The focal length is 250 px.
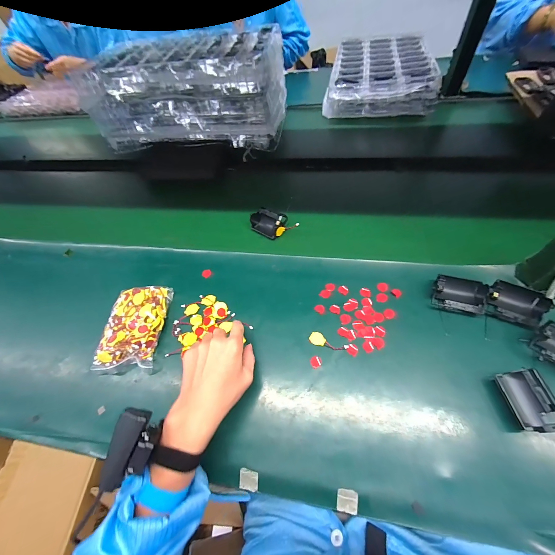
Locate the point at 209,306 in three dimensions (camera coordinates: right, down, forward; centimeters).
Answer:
(-12.2, 5.2, 45.1)

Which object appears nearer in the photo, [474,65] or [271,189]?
[271,189]

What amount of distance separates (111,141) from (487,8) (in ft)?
3.353

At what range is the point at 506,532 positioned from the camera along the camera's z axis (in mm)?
276

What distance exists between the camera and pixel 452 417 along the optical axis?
335mm

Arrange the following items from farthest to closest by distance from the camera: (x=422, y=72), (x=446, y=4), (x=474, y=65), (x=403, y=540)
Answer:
(x=446, y=4) > (x=474, y=65) > (x=422, y=72) > (x=403, y=540)

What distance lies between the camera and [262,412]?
351 millimetres

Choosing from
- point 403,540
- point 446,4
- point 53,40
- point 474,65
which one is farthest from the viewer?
point 446,4

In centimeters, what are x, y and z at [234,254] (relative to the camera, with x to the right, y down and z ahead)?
(-8.6, -4.7, 50.6)

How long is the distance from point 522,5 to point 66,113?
5.436ft

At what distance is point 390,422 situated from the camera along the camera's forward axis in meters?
0.337

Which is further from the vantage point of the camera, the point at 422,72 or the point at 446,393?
the point at 422,72

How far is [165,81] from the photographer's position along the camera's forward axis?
0.607 meters

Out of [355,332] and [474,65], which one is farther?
[474,65]

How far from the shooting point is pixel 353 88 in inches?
27.72

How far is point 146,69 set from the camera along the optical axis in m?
0.591

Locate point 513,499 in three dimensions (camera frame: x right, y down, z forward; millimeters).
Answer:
(272, 256, 291)

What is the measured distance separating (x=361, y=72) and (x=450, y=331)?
0.796m

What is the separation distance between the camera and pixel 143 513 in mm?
254

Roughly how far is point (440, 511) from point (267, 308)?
328 mm

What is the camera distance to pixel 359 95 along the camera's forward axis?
72.0 centimetres

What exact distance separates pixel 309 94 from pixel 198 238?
0.884 metres

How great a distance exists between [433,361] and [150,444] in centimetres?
38.1
